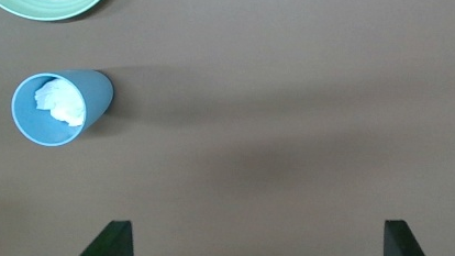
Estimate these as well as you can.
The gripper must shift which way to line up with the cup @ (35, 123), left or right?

Left, that's it.

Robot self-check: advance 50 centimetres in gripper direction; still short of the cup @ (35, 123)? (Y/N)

N

